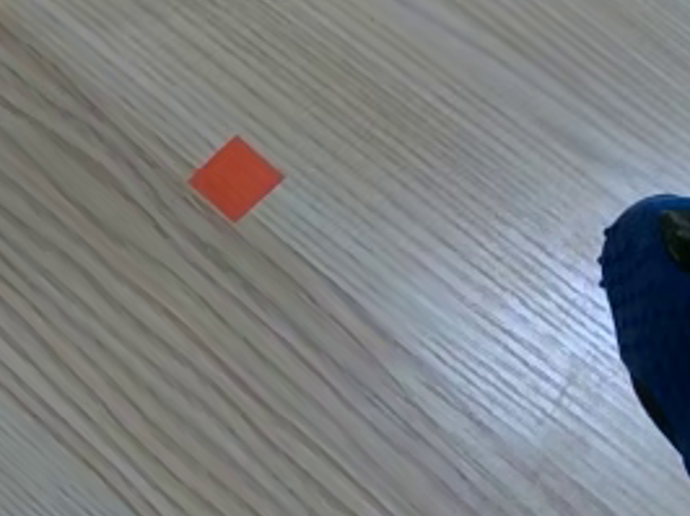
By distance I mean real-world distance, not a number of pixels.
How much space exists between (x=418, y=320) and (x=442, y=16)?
98 mm

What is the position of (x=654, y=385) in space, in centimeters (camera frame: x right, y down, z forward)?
(3.2, 1.3, 10.8)

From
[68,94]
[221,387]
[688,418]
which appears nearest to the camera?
[688,418]

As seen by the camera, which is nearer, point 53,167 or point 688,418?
point 688,418

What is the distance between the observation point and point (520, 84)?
311 millimetres

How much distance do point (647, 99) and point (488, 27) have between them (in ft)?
0.176

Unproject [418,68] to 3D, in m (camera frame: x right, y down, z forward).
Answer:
(0.022, -0.058, 0.309)

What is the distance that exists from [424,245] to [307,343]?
0.044m

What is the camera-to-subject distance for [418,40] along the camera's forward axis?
0.312m

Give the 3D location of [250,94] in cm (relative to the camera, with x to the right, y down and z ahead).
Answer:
(-2.8, -4.9, 30.0)

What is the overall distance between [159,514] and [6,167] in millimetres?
107

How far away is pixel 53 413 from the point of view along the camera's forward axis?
10.44 inches

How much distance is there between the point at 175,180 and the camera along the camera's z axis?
290 millimetres

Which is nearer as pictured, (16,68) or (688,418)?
(688,418)

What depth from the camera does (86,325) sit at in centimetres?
27.4

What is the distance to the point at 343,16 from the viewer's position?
1.025 ft

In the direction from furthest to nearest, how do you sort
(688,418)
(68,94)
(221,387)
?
(68,94), (221,387), (688,418)

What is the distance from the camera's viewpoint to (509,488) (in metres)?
0.272

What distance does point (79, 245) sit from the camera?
280 millimetres

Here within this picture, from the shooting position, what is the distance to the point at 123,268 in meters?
0.280

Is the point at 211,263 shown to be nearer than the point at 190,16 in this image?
Yes

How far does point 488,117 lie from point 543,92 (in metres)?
0.020

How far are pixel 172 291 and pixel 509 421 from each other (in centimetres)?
9.8
